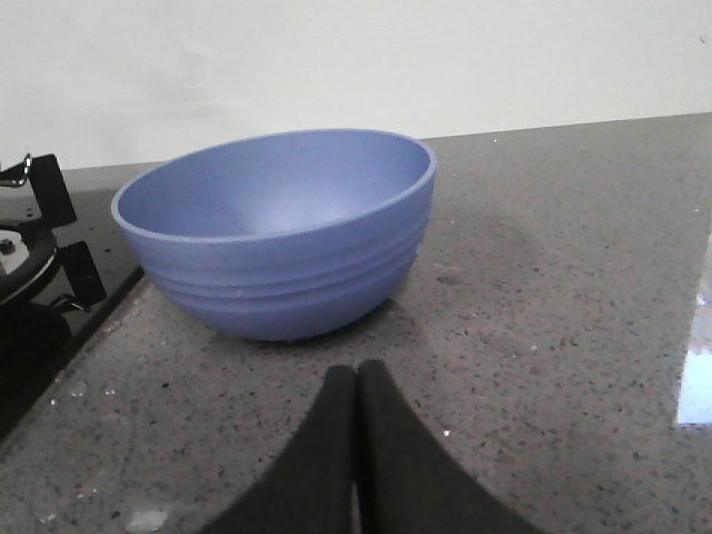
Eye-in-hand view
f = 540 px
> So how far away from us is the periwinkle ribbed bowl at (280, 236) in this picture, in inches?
7.8 in
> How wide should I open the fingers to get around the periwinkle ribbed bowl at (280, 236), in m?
0.122 m
